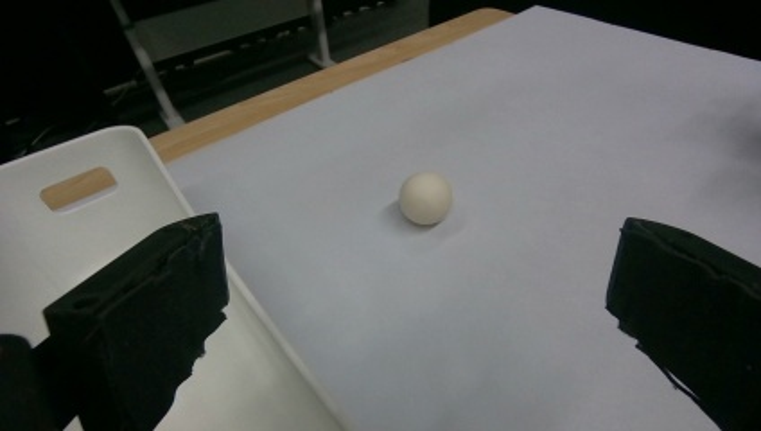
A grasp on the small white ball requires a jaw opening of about 1.6 inches.
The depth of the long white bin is 10.3 inches.
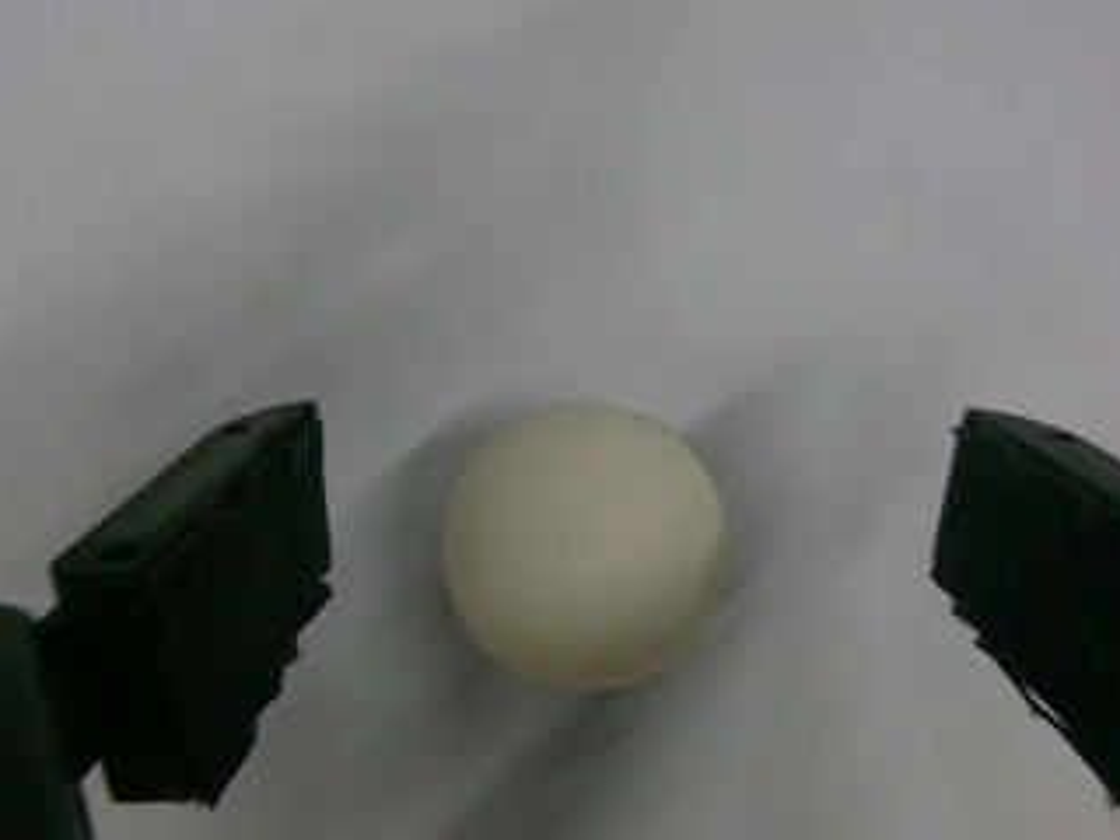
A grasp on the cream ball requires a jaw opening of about 1.4 inches.
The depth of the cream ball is 3.6 inches.
